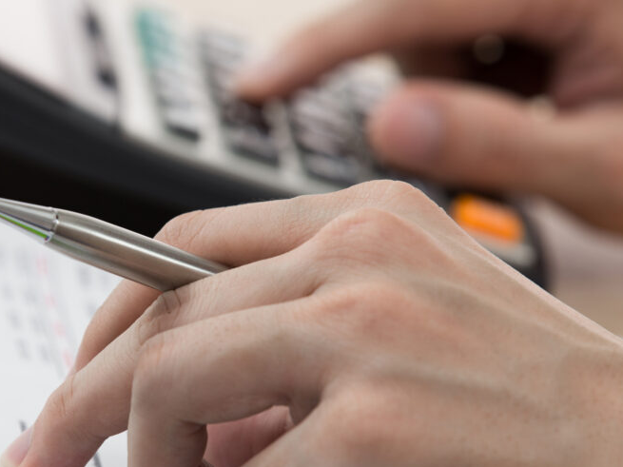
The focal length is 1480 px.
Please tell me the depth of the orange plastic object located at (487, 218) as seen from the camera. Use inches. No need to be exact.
It's 18 in away.
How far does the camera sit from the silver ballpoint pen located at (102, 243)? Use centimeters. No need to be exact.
Maybe 29 cm.
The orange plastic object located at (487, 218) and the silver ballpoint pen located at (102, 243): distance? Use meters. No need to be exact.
Around 0.19 m.
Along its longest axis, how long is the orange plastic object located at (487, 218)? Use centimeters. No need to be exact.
Best guess, 2 cm.
